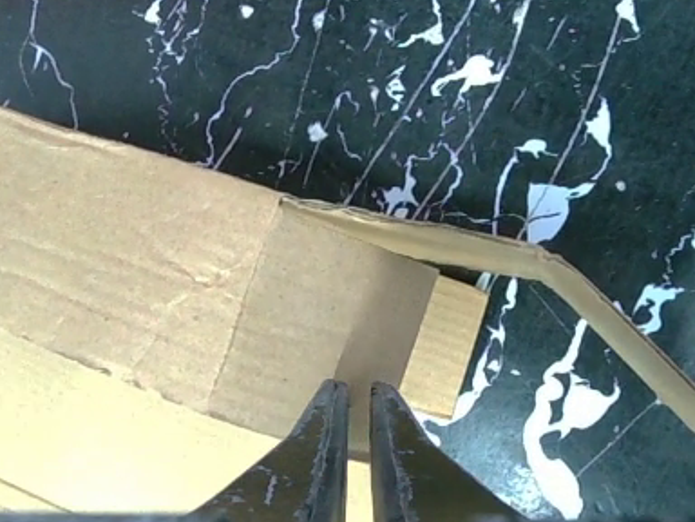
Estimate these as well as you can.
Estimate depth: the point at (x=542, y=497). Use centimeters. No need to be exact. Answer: Approx. 22 centimeters.
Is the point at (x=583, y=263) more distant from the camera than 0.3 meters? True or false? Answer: False.
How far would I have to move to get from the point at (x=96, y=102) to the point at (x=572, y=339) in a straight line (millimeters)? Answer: Approx. 191 millimeters.
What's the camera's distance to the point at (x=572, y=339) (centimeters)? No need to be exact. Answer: Approx. 22 centimeters.
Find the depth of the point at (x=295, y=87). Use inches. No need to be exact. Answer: Approx. 10 inches.
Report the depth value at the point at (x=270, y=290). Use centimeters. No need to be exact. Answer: Approx. 15 centimeters.
